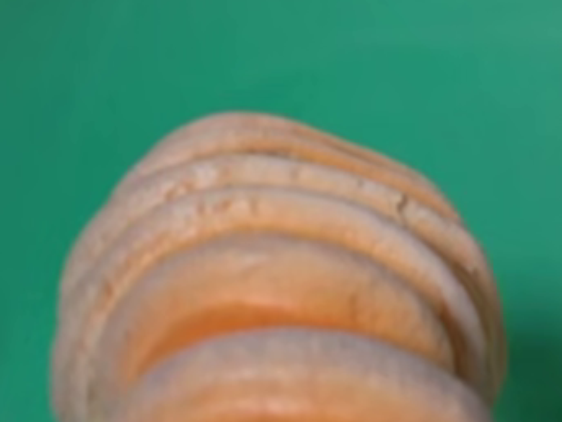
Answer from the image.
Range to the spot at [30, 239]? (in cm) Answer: around 36.5 centimetres
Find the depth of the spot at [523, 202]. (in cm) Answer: around 31.4 centimetres
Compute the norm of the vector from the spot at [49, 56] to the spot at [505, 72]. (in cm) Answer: around 19.4 centimetres
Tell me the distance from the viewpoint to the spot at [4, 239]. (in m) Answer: around 0.369 metres
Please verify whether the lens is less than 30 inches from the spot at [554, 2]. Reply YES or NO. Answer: YES
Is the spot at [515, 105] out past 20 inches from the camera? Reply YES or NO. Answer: NO
